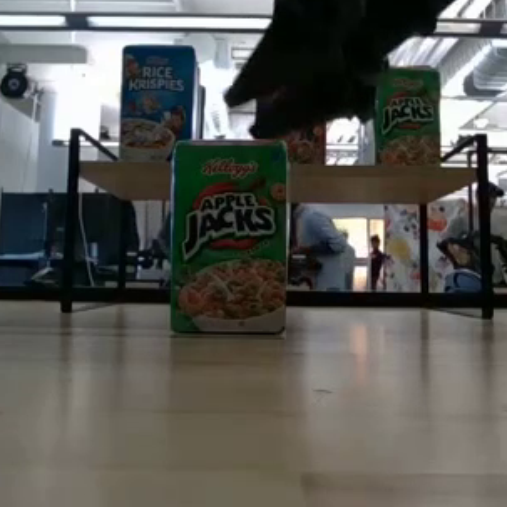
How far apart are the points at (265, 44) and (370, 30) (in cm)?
6.7
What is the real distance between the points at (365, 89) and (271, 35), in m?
0.114
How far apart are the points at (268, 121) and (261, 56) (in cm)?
7.1
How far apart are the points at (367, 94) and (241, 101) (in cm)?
12.8
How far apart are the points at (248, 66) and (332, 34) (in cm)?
5.7
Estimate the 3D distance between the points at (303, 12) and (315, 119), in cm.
10.3
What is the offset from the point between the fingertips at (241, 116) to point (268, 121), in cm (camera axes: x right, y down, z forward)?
1.9, -0.1, 2.4
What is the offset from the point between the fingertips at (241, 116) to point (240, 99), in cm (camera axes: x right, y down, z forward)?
0.0, -0.4, -3.3
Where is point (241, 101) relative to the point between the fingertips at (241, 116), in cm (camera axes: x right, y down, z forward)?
0.1, -0.3, -3.4
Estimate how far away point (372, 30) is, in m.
0.344
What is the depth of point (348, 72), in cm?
41.4
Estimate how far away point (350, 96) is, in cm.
45.4
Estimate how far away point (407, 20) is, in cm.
35.2
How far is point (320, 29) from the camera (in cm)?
31.0
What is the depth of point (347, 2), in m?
0.282
